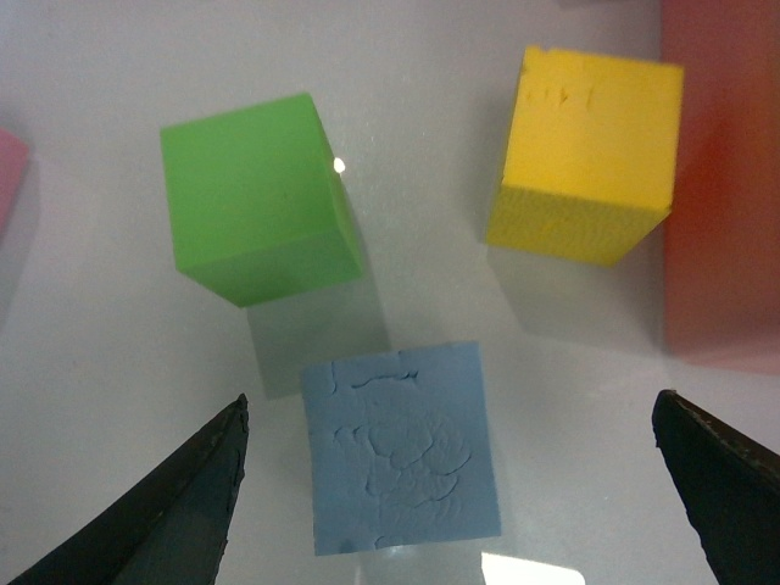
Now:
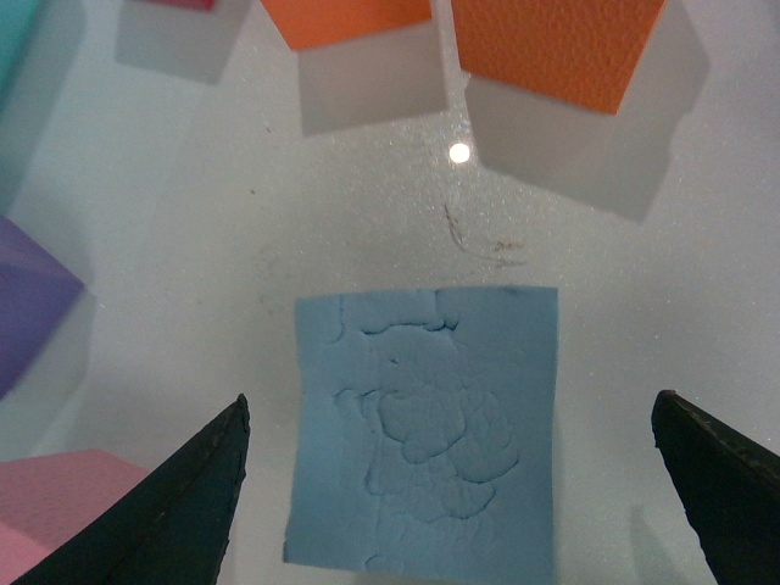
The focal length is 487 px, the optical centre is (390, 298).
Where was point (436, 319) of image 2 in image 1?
moved
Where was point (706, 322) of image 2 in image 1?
[313, 20]
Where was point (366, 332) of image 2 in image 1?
moved
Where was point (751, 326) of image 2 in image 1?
[334, 18]
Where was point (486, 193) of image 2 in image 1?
out of view
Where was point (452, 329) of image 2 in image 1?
moved
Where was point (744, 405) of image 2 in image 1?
[331, 52]
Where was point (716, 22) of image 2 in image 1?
out of view
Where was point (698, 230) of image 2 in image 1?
out of view
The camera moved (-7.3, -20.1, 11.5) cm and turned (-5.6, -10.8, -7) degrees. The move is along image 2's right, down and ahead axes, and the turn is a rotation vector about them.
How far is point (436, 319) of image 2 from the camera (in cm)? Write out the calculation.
Match in image 1: it moved, so can't triangulate
Estimated depth ≈ 10.9 cm
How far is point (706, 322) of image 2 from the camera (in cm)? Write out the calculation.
Match in image 1: (313, 20)
Lens distortion: small
Corrected for the turn = (313, 20) rotated by (5.6, 10.8, 7) degrees = (443, -47)
Disparity in y = -47 - 322 = -369 px
Pixels from centre = -47 - 298 = -345 px
Depth = (focal length * move down - pixels from centre * move ahead) / disparity = (487 * (-20.1) - (-345) * 11.5) / (-369) = (-9788.7 - (-3967.5)) / (-369) = -5821.2 / (-369) = 15.8 cm
